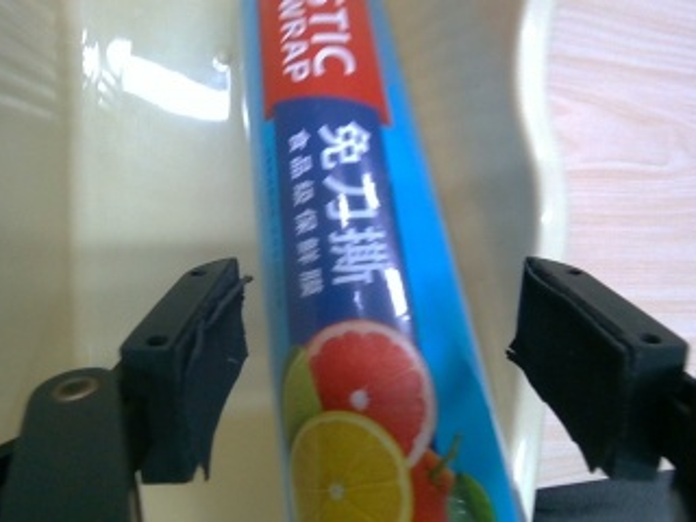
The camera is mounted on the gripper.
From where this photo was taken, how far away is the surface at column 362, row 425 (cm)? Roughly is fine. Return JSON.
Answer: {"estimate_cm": 10}
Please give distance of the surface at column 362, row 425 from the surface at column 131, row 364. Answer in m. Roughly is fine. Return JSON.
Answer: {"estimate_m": 0.05}
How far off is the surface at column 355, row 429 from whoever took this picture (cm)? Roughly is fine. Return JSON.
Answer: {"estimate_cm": 10}
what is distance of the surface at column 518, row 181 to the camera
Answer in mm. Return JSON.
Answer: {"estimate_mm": 129}
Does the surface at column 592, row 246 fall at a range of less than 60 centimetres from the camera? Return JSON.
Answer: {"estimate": true}
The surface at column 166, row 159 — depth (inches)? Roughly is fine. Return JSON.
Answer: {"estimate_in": 9}
